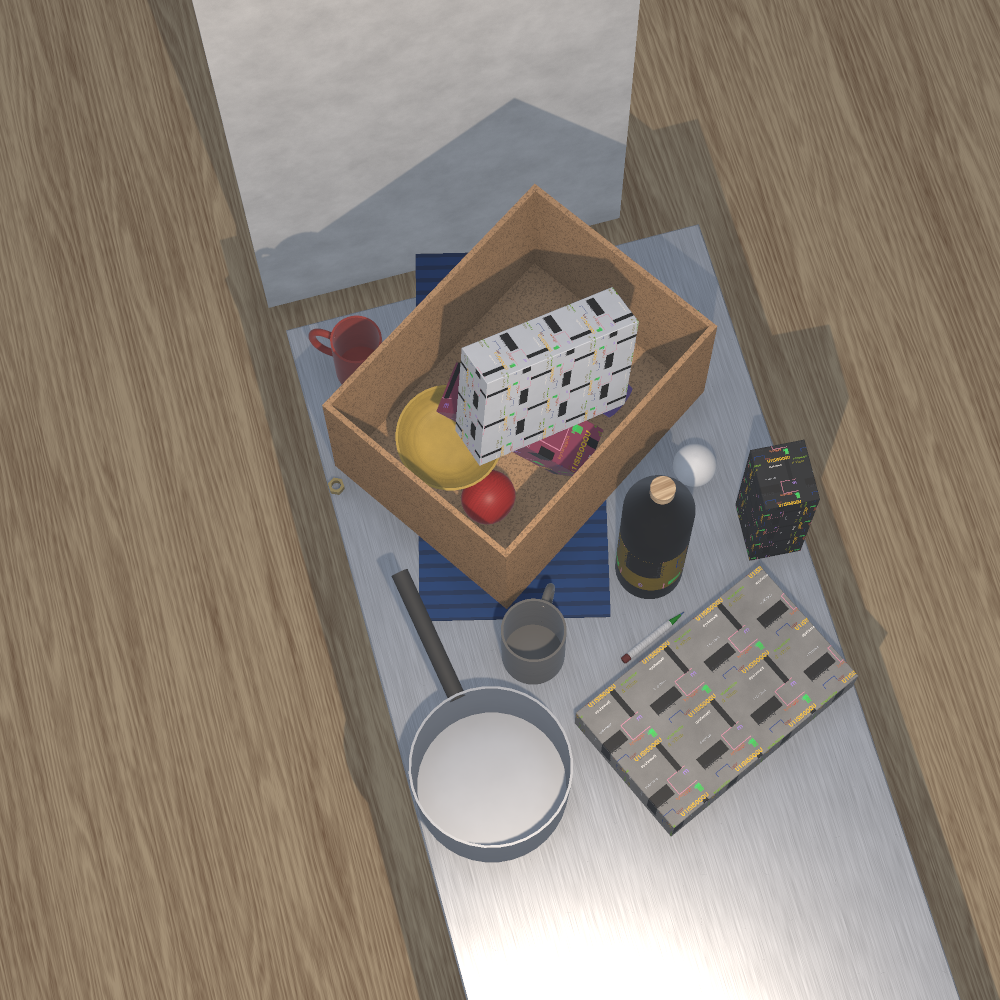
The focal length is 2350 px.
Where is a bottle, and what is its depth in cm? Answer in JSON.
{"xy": [654, 536], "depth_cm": 281.0}
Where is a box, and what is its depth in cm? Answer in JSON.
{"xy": [545, 375], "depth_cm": 280.6}
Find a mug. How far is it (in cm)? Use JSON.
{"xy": [348, 343], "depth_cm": 313.0}
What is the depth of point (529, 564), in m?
2.961
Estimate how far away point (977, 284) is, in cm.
386.8
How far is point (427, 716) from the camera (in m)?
2.871
